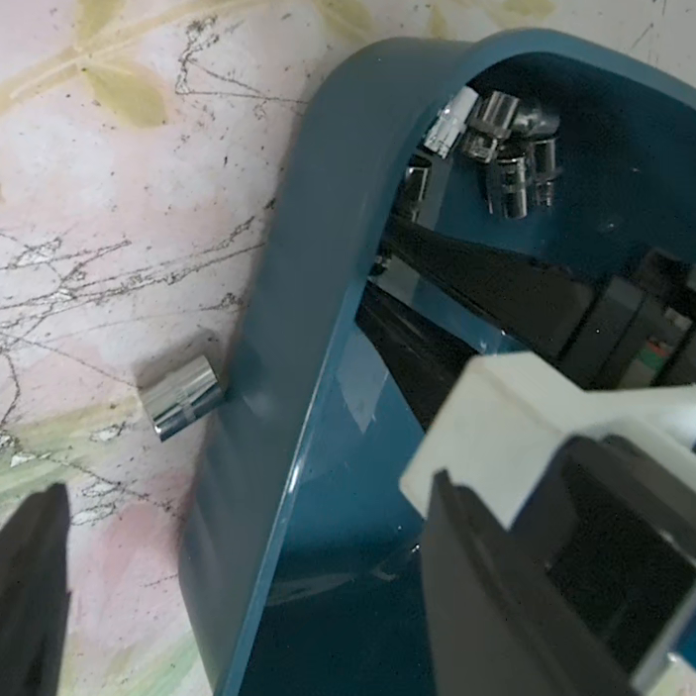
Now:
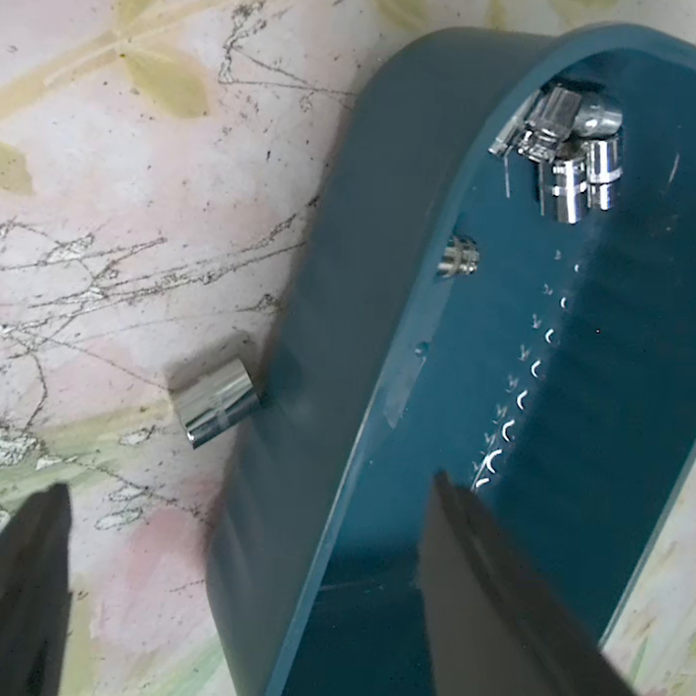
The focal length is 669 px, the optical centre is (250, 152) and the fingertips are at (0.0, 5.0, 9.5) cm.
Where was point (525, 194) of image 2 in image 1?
[473, 192]
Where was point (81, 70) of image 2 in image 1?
[45, 84]
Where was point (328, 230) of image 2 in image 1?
[283, 230]
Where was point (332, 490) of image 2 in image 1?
[283, 480]
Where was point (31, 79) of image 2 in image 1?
out of view
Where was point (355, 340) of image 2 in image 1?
[306, 331]
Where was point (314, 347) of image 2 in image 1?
[271, 341]
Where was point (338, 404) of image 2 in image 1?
[291, 394]
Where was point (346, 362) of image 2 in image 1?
[298, 353]
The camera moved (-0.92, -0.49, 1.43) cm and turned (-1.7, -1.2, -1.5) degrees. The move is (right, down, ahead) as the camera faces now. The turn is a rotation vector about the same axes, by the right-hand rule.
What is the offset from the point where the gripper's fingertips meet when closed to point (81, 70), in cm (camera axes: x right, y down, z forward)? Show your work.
Same point in image 1: (45, 84)
Lens distortion: small
Without the rotation = (45, 84) rotated by (1.7, 1.2, 1.5) degrees = (62, 59)
Parallax in x = 62 - 81 = -19 px
Pixels from centre = 62 - 250 = -188 px
Depth = (focal length * move right - pixels from centre * move ahead) / parallax = (669 * (-0.92) - (-188) * 1.43) / (-19) = (-615.48 - (-268.84)) / (-19) = -346.64 / (-19) = 18.2 cm
Right of the camera = (x - centre x) * depth / focal length = (81 - 250) * 18.2 / 669 = -4.6 cm
Down from the camera = (y - centre y) * depth / focal length = (70 - 152) * 18.2 / 669 = -2.2 cm
From the fingertips = (right, down, depth) - fingertips = (-4.6, -2.2, 18.2) - (0.0, 5.0, 9.5) = (-4.6, -7.2, 8.7) cm
Between the fingers? no
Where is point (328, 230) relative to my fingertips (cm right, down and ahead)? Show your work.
Same point in image 1: (283, 230)
Lens distortion: small
Without the rotation = (283, 230) rotated by (1.7, 1.2, 1.5) degrees = (295, 211)
Parallax in x = 295 - 328 = -33 px
Pixels from centre = 295 - 250 = 45 px
Depth = (focal length * move right - pixels from centre * move ahead) / parallax = (669 * (-0.92) - 45 * 1.43) / (-33) = (-615.48 - 64.35) / (-33) = -679.83 / (-33) = 20.6 cm
Right of the camera: about 2.4 cm
Down from the camera: about 2.2 cm
From the fingertips = (right, down, depth) - fingertips = (2.4, 2.2, 20.6) - (0.0, 5.0, 9.5) = (2.4, -2.8, 11.1) cm
Between the fingers? no
